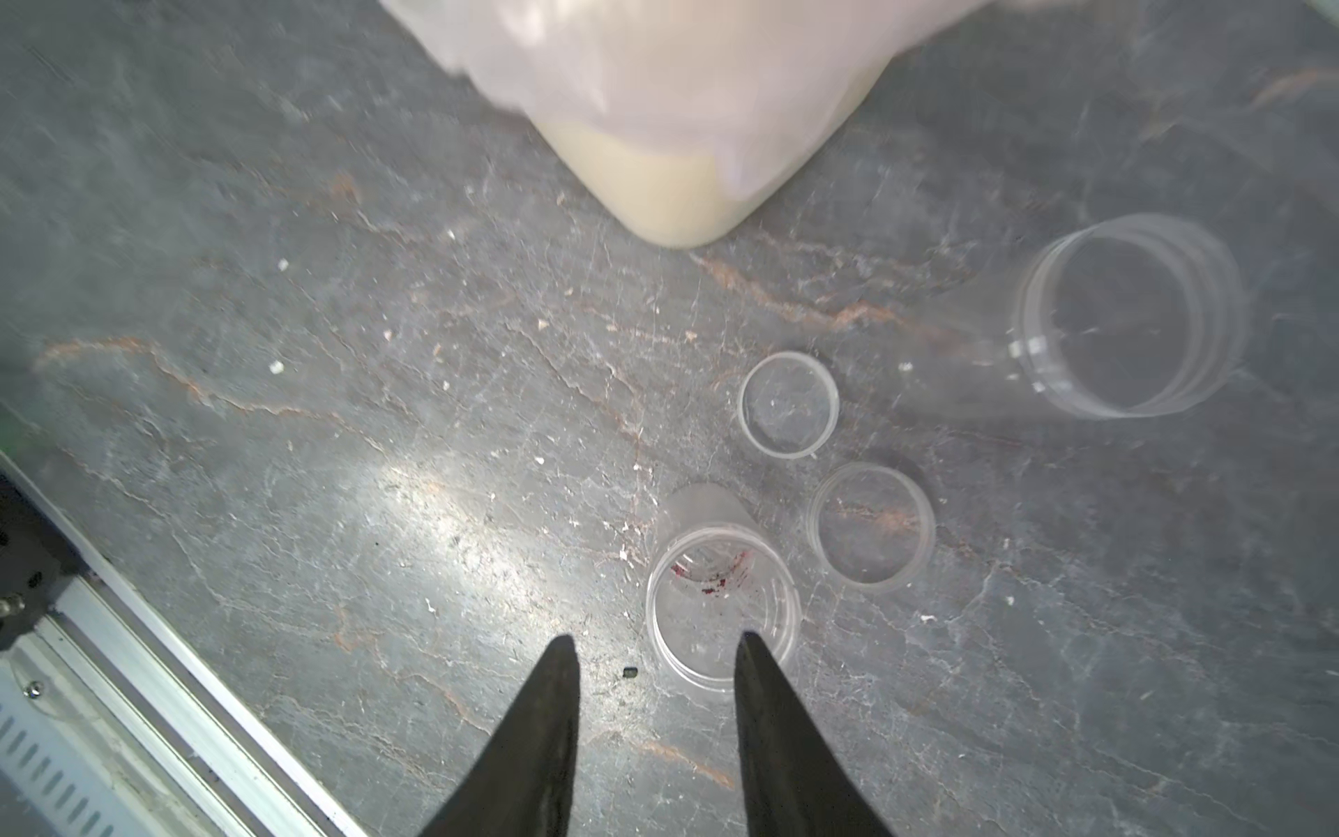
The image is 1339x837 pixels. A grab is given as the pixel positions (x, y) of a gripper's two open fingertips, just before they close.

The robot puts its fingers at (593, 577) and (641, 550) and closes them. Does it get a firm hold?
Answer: No

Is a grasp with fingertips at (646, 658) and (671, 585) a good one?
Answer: No

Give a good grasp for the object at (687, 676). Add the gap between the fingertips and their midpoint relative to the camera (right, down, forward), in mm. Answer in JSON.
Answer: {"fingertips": [[639, 652], [684, 625]], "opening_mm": 30, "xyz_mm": [2, 124, 267]}

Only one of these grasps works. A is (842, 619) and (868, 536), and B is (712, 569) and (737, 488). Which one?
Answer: B

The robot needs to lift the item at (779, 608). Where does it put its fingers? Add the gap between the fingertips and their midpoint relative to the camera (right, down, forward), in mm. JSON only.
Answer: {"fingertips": [[718, 610], [815, 531]], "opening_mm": 52, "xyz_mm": [46, 66, 200]}

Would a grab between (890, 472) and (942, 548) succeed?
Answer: No

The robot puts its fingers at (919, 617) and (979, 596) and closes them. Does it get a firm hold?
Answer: No

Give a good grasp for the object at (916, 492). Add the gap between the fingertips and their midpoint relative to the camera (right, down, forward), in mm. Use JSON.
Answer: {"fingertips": [[893, 520], [939, 502]], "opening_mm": 28, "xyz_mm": [148, 56, 269]}

